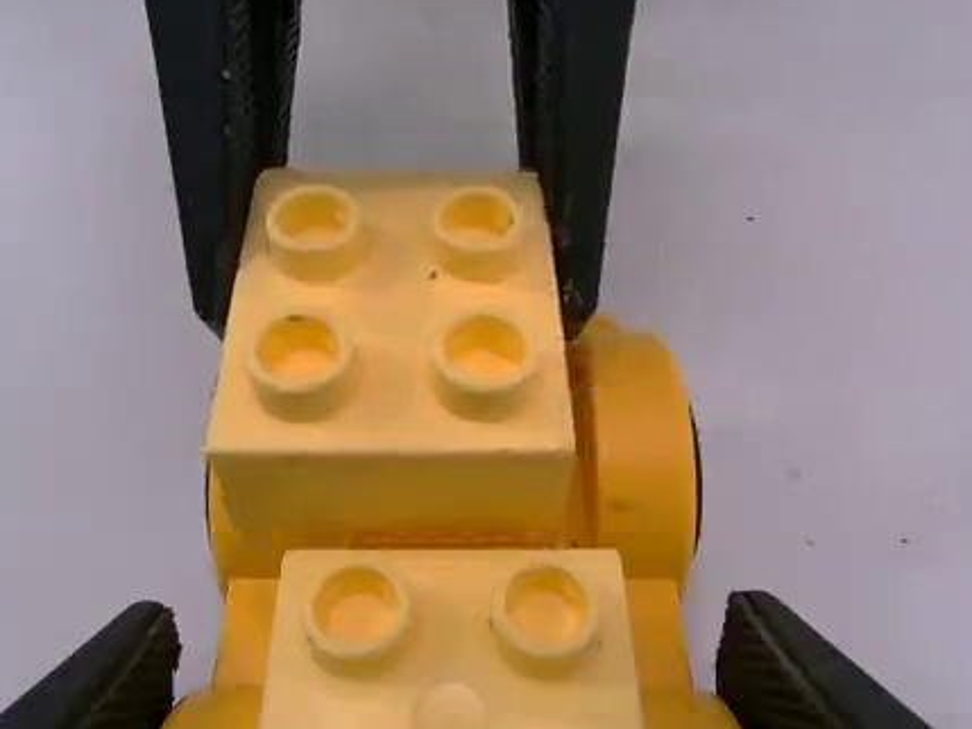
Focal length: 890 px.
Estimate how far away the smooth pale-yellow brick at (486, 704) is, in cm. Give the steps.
True size ≈ 3.1 cm
Opposite edges: (263, 704), (640, 704)
Apparent size = 640 - 263 = 377 px
Distance = focal length * true size / apparent size = 890 * 3.1 / 377 = 7.3 cm
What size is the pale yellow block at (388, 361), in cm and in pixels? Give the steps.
True size ≈ 3.8 cm
Opposite edges: (384, 172), (392, 528)
Apparent size = sqrt((392 - 384)^2 + (528 - 172)^2) = 356 px
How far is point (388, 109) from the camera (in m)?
0.201
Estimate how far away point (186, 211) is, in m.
0.092
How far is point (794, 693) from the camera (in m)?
0.072
